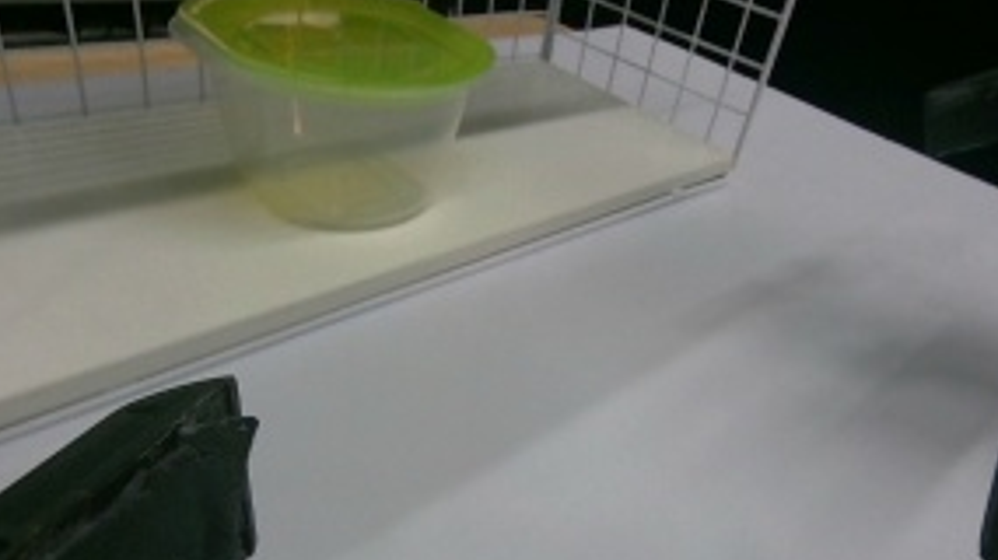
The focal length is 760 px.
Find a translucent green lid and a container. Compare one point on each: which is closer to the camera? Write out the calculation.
Translucent green lid: pixel (348, 43), depth ≈ 30.3 cm
Container: pixel (362, 173), depth ≈ 27.4 cm
Depths: 27.4 < 30.3
Answer: container
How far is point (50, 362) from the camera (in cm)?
20.6
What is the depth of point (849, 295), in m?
0.358
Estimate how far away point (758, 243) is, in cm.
38.3
